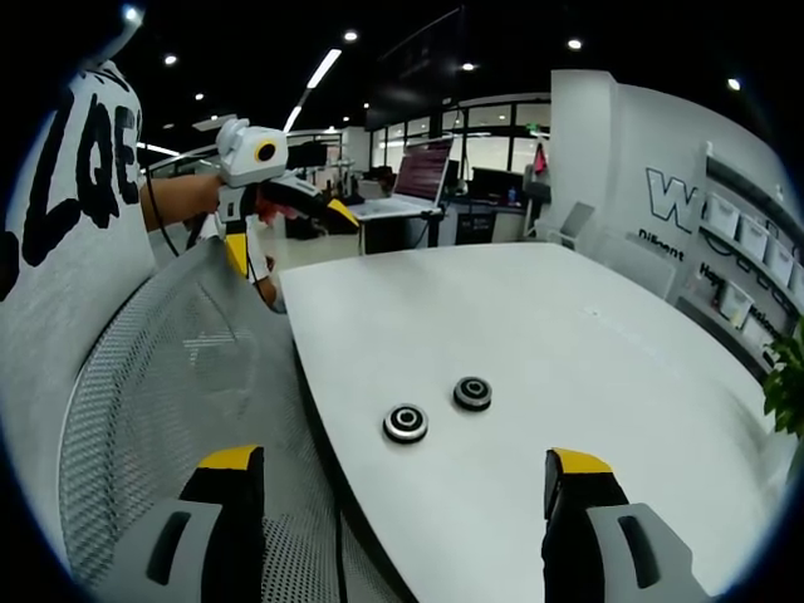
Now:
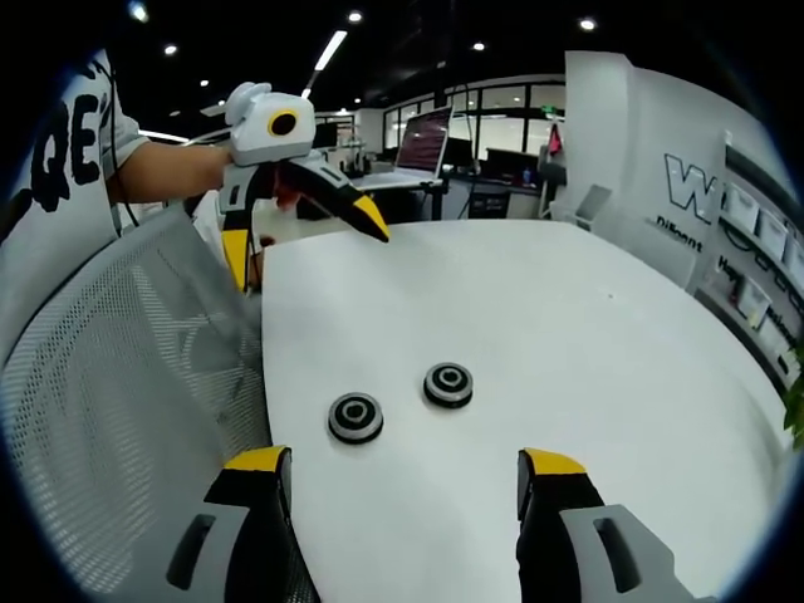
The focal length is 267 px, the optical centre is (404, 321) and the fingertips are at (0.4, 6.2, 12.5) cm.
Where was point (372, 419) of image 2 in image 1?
[421, 424]
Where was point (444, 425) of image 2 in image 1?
[471, 426]
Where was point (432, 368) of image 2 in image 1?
[460, 381]
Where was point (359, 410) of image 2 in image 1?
[410, 416]
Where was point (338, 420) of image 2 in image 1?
[394, 424]
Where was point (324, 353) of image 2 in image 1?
[363, 369]
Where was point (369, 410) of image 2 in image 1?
[418, 416]
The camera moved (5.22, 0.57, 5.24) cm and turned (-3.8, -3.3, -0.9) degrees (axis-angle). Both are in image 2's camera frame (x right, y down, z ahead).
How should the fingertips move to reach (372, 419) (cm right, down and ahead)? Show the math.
Same point in image 1: (421, 424)
Lens distortion: small
Corrected for the turn = (421, 424) rotated by (3.8, 3.3, 0.9) degrees = (434, 405)
Parallax in x = 434 − 372 = 62 px
Pixels from centre = 434 − 404 = 30 px
Depth = (focal length × move right − pixels from centre × move ahead) / parallax = (267 × 5.22 − 30 × 5.24) / 62 = (1393.74 − 157.2) / 62 = 1236.54 / 62 = 19.9 cm
Right of the camera ≈ -2.5 cm
Down from the camera ≈ 7.6 cm
Offset = (right, down, depth) − fingertips = (-2.5, 7.6, 19.9) − (0.4, 6.2, 12.5) = (-2.9, 1.4, 7.4) cm
Would the fingertips close on that exact spot? no
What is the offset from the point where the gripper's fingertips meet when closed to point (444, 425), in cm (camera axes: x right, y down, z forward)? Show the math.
Same point in image 1: (471, 426)
Lens distortion: too large to triangulate
Depth ≈ 20.8 cm
Right of the camera ≈ 3.3 cm
Down from the camera ≈ 8.6 cm
Offset = (right, down, depth) − fingertips = (3.3, 8.6, 20.8) − (0.4, 6.2, 12.5) = (2.9, 2.4, 8.3) cm
Would the fingertips close on that exact spot? no
